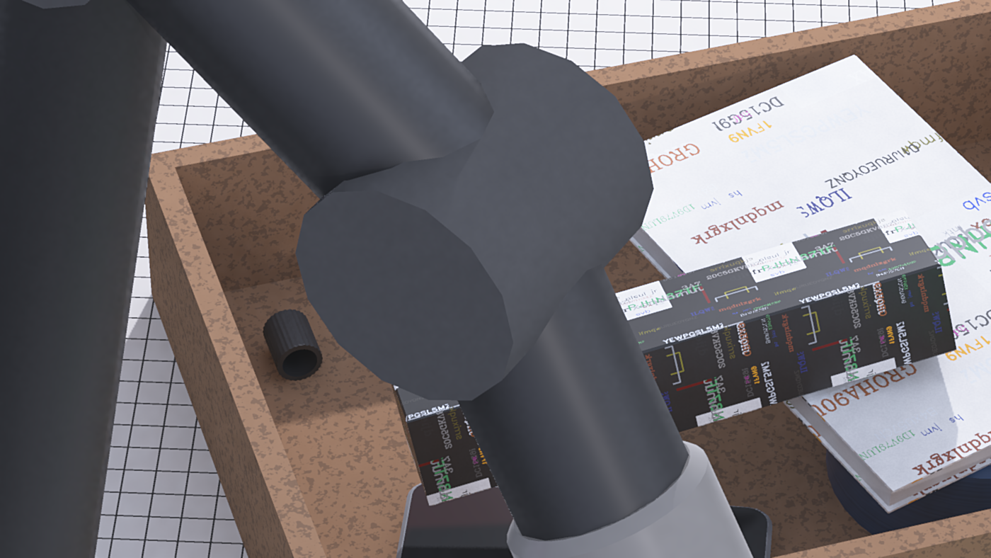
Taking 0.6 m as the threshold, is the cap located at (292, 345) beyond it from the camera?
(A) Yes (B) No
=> (A) Yes
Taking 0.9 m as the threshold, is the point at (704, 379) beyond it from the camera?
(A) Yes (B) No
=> (A) Yes
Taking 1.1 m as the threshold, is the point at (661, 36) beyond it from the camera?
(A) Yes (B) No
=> (A) Yes
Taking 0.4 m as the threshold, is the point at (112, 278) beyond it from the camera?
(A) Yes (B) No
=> (A) Yes
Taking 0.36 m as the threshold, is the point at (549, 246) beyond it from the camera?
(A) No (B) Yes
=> (B) Yes
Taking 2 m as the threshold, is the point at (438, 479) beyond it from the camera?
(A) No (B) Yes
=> (A) No
